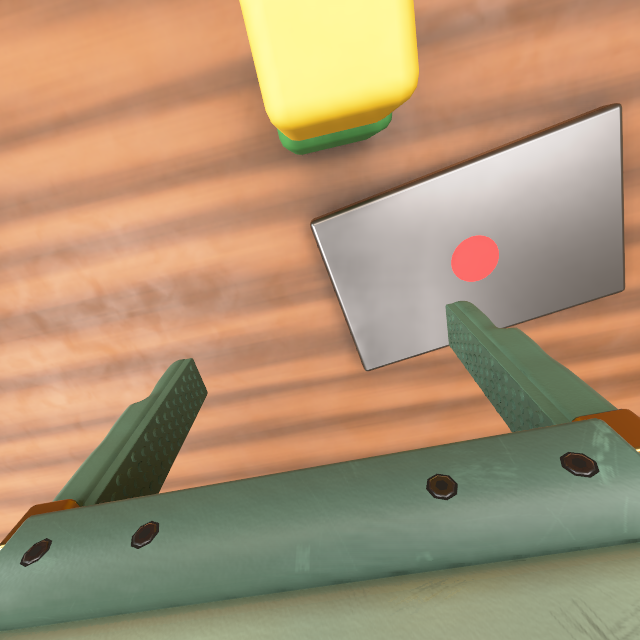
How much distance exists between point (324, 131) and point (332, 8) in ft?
0.168

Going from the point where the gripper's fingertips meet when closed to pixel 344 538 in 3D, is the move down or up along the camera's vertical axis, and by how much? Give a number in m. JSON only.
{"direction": "down", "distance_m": 0.018}

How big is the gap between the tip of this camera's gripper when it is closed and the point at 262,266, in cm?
15.3

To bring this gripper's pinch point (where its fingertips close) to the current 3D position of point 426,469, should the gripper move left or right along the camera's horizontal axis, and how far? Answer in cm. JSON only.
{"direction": "right", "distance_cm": 1.8}

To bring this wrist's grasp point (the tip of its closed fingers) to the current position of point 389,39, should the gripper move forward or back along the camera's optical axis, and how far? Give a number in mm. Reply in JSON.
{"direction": "back", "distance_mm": 43}

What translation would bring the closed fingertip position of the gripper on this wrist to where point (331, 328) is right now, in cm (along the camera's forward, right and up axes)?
(15.6, 1.0, 0.6)

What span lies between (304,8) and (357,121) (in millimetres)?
47

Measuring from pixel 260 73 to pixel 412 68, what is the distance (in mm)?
50

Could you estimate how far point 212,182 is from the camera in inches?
10.20

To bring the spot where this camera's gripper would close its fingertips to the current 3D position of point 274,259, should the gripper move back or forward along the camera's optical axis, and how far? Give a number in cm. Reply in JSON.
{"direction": "forward", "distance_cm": 13.1}

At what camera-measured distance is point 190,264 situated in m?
0.285

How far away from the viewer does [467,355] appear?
127 millimetres

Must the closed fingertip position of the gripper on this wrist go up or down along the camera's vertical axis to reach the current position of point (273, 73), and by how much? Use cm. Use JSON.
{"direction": "up", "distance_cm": 9.5}

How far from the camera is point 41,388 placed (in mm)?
335

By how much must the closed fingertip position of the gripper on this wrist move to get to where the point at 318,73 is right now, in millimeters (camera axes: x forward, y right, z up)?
(-40, 0, 94)

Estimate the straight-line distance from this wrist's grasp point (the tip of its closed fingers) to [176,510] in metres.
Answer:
0.096

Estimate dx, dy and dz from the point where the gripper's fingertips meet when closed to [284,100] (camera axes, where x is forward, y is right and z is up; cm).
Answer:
(-3.6, -1.2, 8.7)

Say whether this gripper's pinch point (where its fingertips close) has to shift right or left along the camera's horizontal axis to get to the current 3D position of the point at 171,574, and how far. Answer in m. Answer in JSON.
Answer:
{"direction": "left", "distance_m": 0.022}

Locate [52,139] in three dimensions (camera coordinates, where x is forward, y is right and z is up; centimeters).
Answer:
(24.7, -19.2, 13.0)

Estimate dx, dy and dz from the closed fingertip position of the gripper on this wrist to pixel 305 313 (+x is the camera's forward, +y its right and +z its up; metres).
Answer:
(0.150, -0.013, 0.019)
